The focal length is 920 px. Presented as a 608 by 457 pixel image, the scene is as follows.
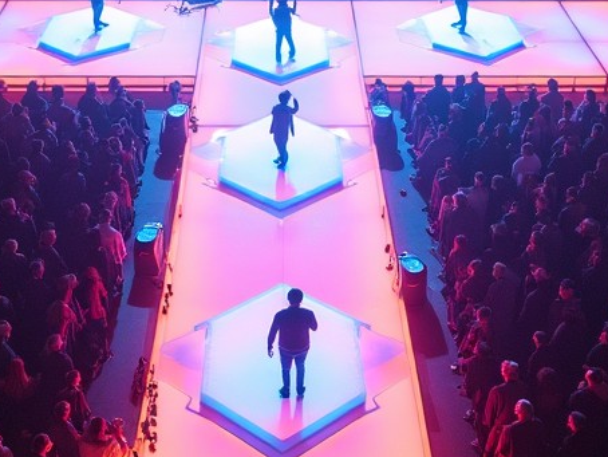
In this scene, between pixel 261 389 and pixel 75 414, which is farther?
pixel 261 389

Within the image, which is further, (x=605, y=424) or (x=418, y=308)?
(x=418, y=308)

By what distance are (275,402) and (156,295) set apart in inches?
90.0

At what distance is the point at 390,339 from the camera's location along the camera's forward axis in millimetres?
9742

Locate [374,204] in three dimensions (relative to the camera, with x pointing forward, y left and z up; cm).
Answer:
(1201, -91, 33)

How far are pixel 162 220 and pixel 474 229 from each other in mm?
4050

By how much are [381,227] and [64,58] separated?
739cm

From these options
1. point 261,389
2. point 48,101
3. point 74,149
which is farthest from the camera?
point 48,101

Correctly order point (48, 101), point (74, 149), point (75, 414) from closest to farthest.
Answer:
point (75, 414) < point (74, 149) < point (48, 101)

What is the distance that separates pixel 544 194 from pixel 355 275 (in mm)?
2397

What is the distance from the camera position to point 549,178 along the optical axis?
33.0 ft

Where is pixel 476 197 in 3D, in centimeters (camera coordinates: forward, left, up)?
(1006, -187, 35)

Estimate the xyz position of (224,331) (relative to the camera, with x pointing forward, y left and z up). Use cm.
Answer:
(972, 84, -107)

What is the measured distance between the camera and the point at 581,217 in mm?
9745

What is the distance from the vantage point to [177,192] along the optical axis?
39.9 feet

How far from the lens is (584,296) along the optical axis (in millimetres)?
9135

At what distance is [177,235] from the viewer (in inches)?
445

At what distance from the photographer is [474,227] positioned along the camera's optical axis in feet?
32.8

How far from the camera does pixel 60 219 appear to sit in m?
10.4

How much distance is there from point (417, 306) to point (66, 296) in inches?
151

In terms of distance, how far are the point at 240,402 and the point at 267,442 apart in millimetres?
531

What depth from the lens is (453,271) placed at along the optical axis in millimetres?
9878
